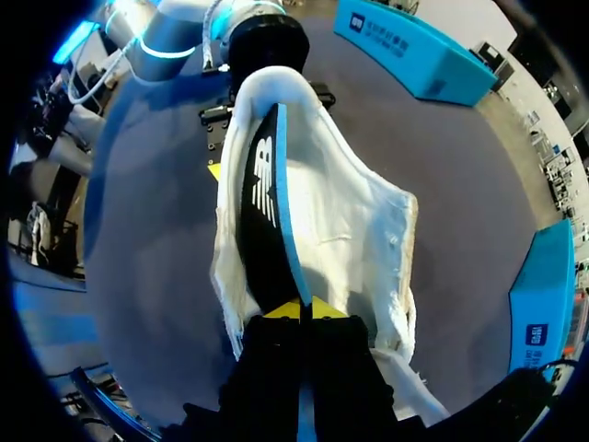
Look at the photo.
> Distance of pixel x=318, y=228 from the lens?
Pixel x=318, y=228 sits about 14.9 cm away.
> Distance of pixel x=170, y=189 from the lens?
Pixel x=170, y=189 sits about 18.2 cm away.
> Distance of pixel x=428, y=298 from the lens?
Pixel x=428, y=298 sits about 17.7 cm away.
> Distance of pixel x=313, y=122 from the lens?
Pixel x=313, y=122 sits about 11.9 cm away.
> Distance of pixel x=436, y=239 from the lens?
Pixel x=436, y=239 sits about 19.6 cm away.
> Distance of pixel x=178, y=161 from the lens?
Pixel x=178, y=161 sits about 19.2 cm away.
